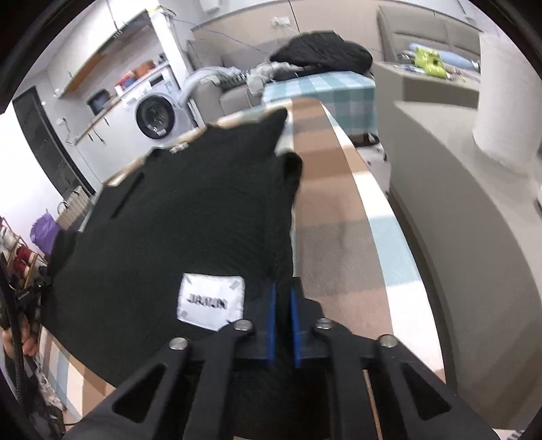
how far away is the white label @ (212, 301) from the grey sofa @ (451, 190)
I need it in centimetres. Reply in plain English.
A straight line from the grey sofa @ (451, 190) to the white label @ (212, 301) would be 23.4 cm long.

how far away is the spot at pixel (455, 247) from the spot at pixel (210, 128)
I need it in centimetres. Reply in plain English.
A straight line from the spot at pixel (210, 128) to the spot at pixel (455, 247) would be 51.7 cm long.

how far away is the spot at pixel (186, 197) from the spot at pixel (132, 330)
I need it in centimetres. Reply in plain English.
A straight line from the spot at pixel (132, 330) to the spot at pixel (186, 197) would be 16.6 cm long.

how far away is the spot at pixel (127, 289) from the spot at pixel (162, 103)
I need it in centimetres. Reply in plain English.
A straight line from the spot at pixel (162, 103) to the spot at pixel (127, 289) would be 224.0 cm long.

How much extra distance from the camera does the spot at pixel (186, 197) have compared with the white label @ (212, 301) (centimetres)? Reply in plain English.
The depth of the spot at pixel (186, 197) minus the depth of the white label @ (212, 301) comes out to 8.4 cm.

